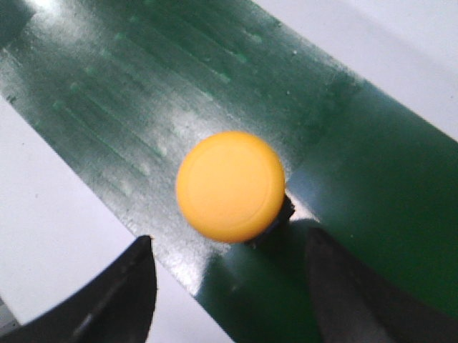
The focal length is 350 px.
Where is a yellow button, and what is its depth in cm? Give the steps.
Location: (231, 176)
Opposite edges: (192, 225), (270, 147)
Apparent span = √((270 − 192)² + (225 − 147)²) = 110 px
True span ≈ 4.0 cm
Distance = focal length × true span ÷ apparent span = 350 × 4.0 ÷ 110 = 12.7 cm
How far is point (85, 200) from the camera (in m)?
0.29
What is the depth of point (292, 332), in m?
0.17
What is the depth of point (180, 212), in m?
0.20
